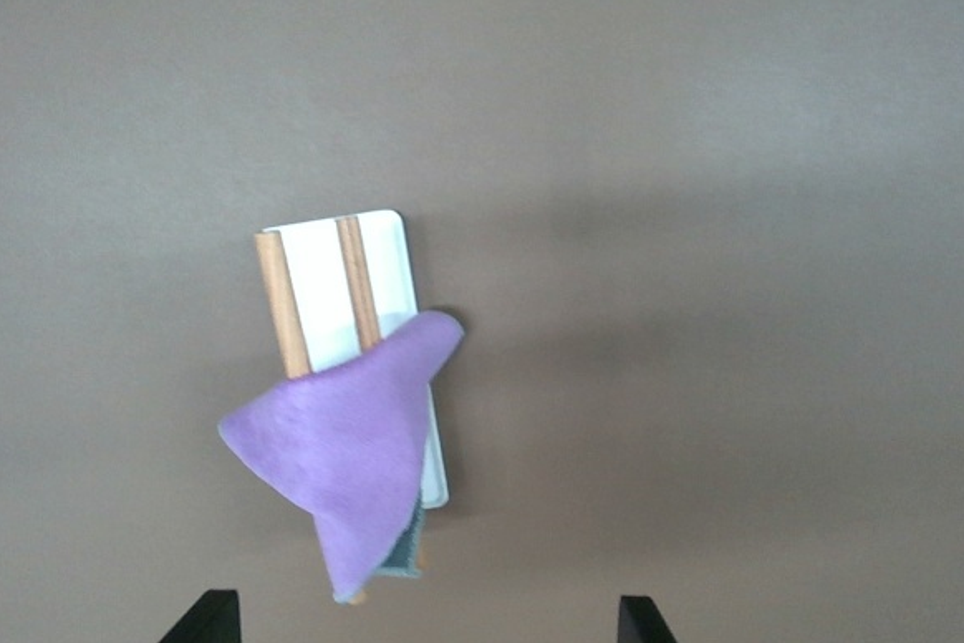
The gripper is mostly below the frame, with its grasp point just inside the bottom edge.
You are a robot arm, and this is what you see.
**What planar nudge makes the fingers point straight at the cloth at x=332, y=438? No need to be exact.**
Left 7 cm, up 1 cm.

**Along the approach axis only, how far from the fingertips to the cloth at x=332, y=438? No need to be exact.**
22 cm.

